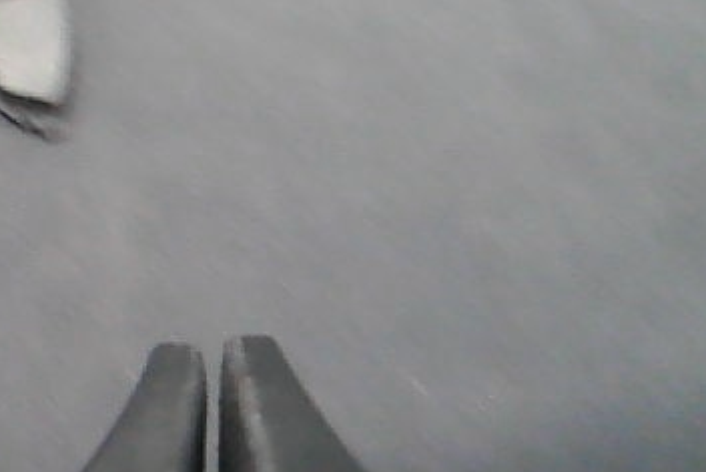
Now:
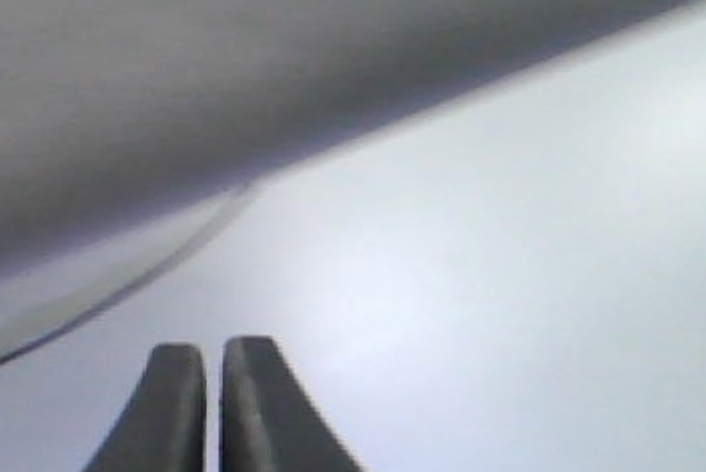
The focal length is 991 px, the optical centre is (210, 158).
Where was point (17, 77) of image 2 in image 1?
[556, 339]
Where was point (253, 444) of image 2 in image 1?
on the gripper
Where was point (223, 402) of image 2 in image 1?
on the gripper
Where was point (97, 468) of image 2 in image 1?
on the gripper
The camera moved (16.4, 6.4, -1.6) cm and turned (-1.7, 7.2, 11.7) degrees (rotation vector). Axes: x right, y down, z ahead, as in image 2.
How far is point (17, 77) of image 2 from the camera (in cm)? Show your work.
Match in image 1: (556, 339)
Lens distortion: small
Without the rotation = (556, 339) rotated by (1.7, -7.2, -11.7) degrees = (446, 244)
Parallax in x = 446 - 17 = 429 px
Pixels from centre = 446 - 210 = 236 px
Depth = (focal length × move right - pixels from centre × move ahead) / parallax = (991 × 16.4 - 236 × (-1.6)) / 429 = (16252.4 - (-377.6)) / 429 = 16630 / 429 = 38.8 cm
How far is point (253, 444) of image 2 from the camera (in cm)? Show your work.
Match in image 1: it moves with the camera, so can't triangulate
Estimated depth ≈ 9.3 cm
